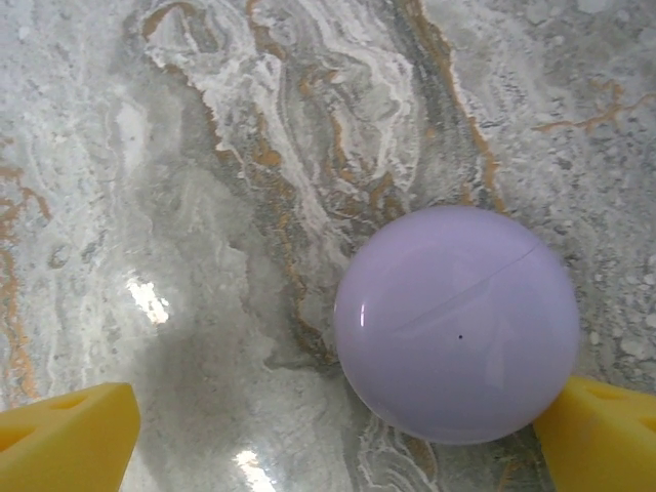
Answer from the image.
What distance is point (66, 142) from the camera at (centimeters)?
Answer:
10.4 centimeters
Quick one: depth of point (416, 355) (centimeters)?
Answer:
7.6 centimeters
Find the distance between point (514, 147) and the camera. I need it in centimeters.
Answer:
9.3 centimeters
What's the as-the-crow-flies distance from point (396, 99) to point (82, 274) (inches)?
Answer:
3.6 inches
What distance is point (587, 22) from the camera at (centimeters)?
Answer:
9.1 centimeters
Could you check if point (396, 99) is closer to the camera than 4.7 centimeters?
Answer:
No
